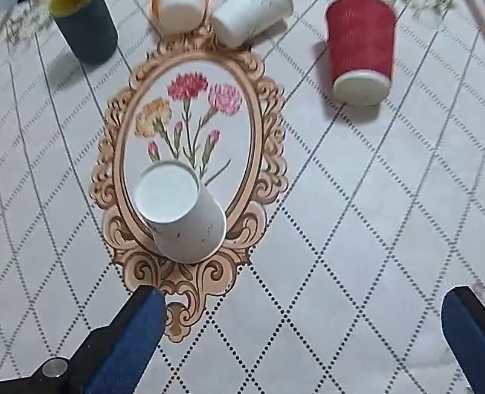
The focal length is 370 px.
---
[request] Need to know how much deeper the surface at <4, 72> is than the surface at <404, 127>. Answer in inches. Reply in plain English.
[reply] The surface at <4, 72> sits 4 inches further back.
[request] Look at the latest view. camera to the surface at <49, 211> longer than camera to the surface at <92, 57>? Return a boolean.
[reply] False
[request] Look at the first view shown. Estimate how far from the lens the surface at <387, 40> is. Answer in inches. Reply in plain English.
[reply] 14 inches, roughly.
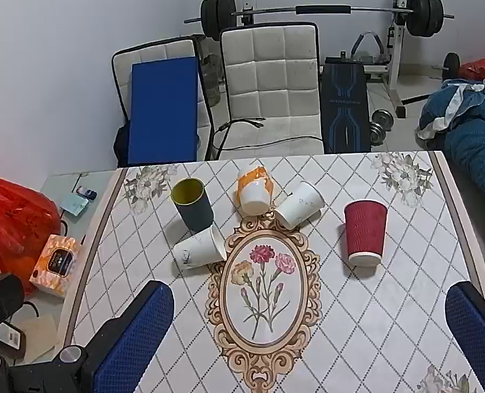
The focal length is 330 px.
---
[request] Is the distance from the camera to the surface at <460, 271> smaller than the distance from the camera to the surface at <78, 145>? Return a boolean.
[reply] True
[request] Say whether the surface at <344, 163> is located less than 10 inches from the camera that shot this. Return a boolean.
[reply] False
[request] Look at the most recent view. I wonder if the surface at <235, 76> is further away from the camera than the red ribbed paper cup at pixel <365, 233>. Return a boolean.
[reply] True
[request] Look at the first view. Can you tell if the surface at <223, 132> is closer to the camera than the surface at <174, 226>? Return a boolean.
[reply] False
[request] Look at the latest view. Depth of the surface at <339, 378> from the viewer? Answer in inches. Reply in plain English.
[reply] Roughly 18 inches from the viewpoint.
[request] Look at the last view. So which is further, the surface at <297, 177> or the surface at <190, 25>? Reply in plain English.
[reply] The surface at <190, 25>, it's more distant.
